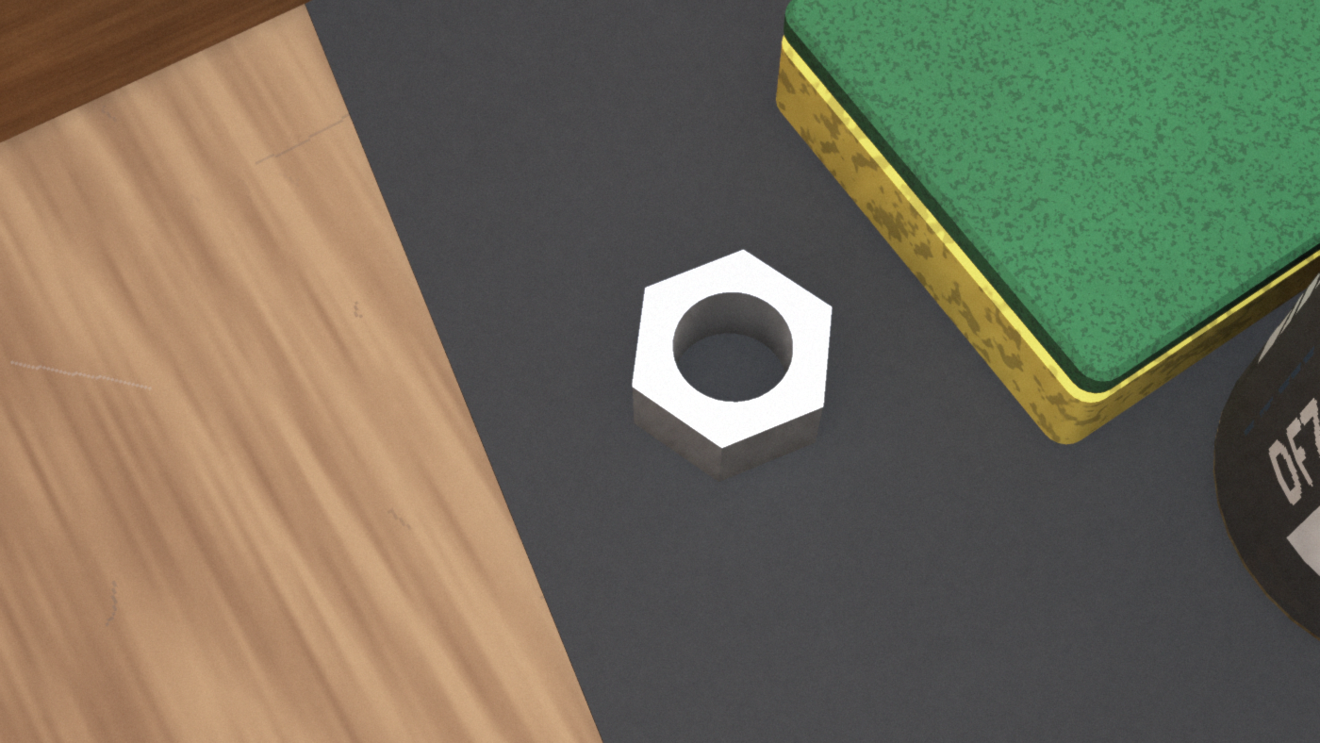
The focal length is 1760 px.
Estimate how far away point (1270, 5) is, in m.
0.246
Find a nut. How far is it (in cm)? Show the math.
Pixel: (748, 312)
Edge pixels: (720, 481), (740, 251)
Apparent size = sqrt((740 - 720)**2 + (481 - 251)**2) = 231 px
Physical size ~ 3.2 cm
Distance = focal length * physical size / apparent size = 1760 * 3.2 / 231 = 24.4 cm
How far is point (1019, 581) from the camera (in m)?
0.239
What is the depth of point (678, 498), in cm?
24.4
